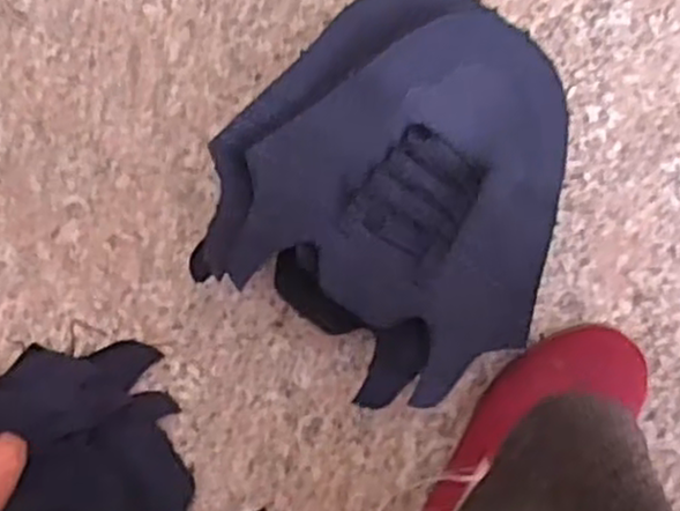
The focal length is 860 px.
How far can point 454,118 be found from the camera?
1.837 ft

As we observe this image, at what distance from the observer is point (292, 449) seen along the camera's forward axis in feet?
2.031

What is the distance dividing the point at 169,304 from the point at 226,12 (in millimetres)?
213

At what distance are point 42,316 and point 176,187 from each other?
129mm

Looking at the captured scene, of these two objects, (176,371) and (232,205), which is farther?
(176,371)

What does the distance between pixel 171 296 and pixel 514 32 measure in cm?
30.3

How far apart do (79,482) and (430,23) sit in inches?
15.36

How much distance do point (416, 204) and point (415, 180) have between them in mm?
15

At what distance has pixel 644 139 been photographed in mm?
609

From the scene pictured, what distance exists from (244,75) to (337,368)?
21.9 cm

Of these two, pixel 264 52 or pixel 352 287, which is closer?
pixel 352 287

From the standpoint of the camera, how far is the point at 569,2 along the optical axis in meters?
0.611

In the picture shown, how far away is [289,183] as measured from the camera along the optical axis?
53.9 centimetres

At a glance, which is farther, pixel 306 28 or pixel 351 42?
pixel 306 28

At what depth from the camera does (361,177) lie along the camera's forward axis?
1.808 feet

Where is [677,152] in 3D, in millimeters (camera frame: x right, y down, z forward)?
(244, -74, 609)

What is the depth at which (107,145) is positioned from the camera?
0.617m

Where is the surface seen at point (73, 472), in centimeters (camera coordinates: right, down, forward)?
(-18.1, 14.6, 60.5)

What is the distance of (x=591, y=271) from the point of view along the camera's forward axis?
0.612 metres

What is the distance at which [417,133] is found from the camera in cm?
55.7

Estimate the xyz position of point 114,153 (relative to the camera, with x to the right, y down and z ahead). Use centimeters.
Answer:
(-16.0, -7.3, 61.7)
